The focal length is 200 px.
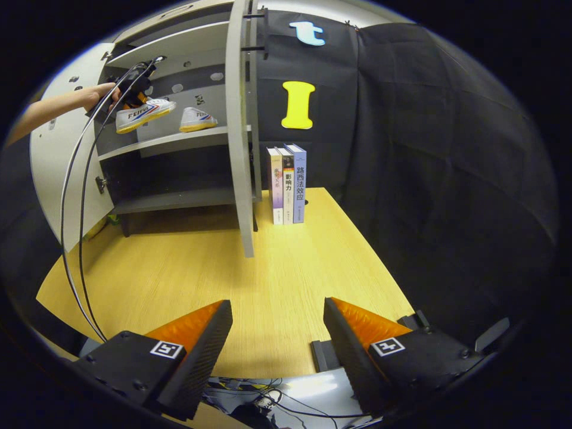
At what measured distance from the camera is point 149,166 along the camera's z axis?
2.121 ft

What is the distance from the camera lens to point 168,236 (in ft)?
1.699

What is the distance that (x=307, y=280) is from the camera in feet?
1.288

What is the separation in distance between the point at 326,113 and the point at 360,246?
0.757 metres

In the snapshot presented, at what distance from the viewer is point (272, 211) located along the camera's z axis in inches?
22.63

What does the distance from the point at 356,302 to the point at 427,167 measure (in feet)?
2.060

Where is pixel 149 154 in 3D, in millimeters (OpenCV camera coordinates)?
(-579, -299, 617)

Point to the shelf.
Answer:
(190, 138)

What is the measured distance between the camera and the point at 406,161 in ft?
2.178

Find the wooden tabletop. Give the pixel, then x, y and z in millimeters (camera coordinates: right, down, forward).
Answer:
[226,267], at (-140, 144, 421)

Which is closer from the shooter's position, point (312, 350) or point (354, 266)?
point (312, 350)

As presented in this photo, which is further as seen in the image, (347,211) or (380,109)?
(347,211)

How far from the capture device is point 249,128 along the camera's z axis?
38.6cm

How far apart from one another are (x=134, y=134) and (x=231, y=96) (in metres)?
0.705

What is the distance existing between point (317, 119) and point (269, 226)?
66.7cm

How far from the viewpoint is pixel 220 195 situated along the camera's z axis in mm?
492

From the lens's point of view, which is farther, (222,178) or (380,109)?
(380,109)

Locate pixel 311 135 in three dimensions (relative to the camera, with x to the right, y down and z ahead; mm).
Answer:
(134, -447, 868)

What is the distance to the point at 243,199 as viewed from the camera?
23.0cm
